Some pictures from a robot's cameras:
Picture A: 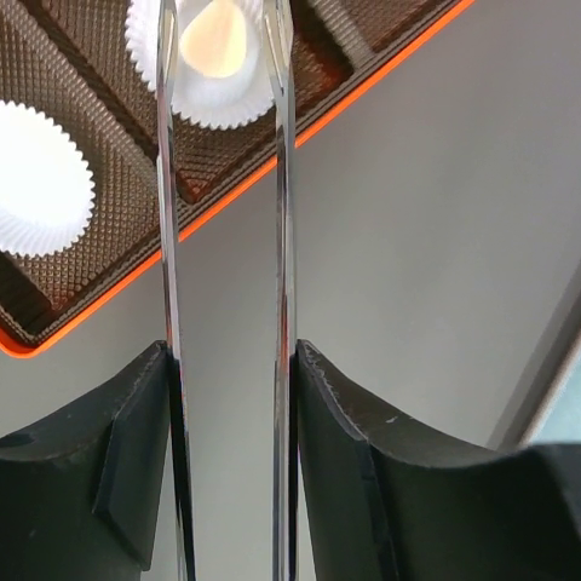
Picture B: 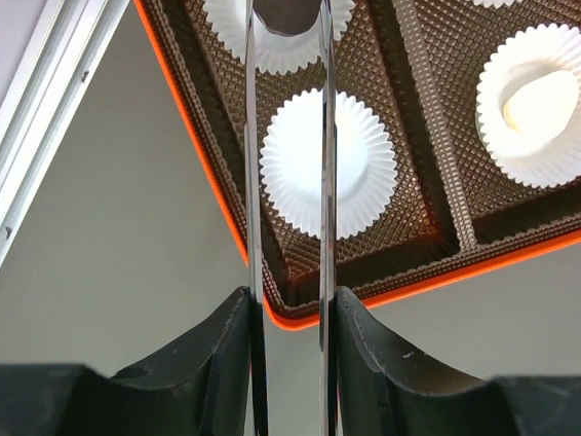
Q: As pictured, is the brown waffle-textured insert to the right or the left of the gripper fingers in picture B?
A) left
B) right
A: B) right
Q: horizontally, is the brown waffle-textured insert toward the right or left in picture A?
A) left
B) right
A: A) left
